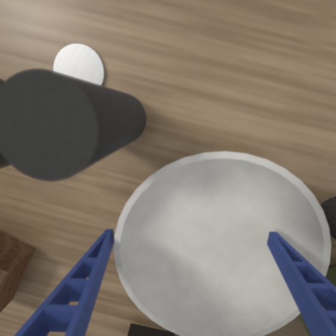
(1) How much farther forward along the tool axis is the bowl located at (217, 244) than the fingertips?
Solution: Around 0.9 centimeters
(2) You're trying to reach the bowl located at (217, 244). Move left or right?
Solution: Right
